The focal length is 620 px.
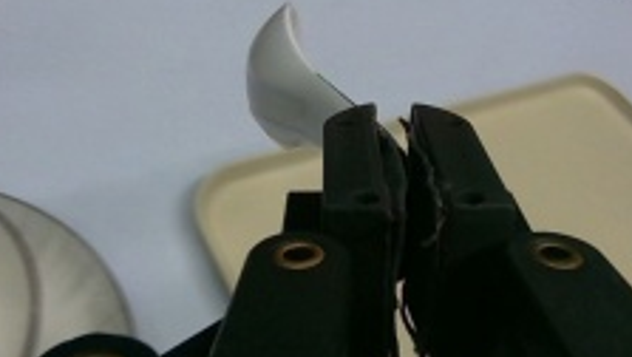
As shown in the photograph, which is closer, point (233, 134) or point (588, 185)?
point (233, 134)

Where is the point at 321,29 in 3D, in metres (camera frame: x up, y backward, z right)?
(0.112, -0.458, 0.004)

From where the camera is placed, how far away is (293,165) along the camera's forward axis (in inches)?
14.26

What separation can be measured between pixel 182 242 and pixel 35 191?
77mm

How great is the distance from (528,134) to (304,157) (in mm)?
182

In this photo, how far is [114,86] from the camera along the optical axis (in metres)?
0.37

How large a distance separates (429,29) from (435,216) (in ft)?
1.45

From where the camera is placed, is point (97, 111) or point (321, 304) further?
point (97, 111)

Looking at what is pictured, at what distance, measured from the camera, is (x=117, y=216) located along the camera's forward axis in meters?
0.32

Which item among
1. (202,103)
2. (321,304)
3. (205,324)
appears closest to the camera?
(321,304)

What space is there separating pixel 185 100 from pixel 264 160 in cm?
6.9

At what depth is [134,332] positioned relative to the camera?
0.28m

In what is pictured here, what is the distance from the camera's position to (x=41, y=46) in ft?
1.22

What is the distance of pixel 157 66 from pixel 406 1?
0.764 feet

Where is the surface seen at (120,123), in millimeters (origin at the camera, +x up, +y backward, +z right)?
(32, -352, -111)

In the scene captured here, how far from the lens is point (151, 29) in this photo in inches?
16.02

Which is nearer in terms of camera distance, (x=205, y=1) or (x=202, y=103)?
(x=202, y=103)

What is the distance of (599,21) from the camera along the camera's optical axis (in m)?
0.59

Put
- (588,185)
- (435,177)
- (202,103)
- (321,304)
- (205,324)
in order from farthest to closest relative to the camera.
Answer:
(588,185)
(202,103)
(205,324)
(435,177)
(321,304)

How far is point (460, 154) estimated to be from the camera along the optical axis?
9.3 centimetres

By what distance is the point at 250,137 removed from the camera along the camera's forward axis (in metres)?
0.37

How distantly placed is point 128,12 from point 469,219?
15.00 inches

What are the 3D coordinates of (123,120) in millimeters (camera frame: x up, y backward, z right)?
(34, -354, -110)
